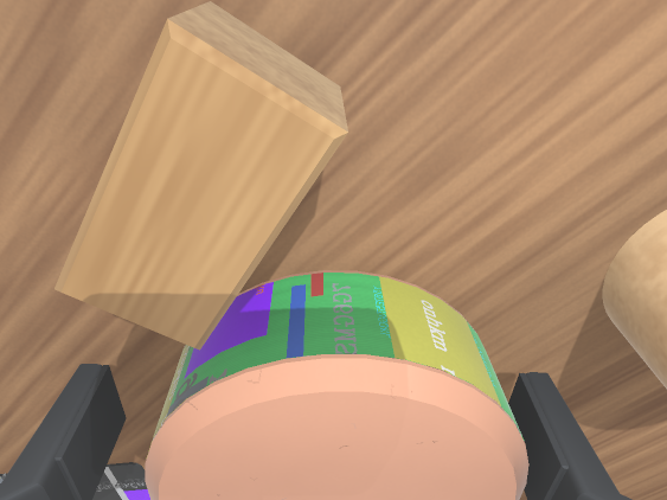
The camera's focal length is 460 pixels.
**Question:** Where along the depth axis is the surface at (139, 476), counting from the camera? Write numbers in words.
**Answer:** Fifteen centimetres

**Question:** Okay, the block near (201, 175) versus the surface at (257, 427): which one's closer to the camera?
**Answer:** The block near (201, 175)

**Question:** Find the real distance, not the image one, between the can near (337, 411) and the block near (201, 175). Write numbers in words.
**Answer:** Five centimetres

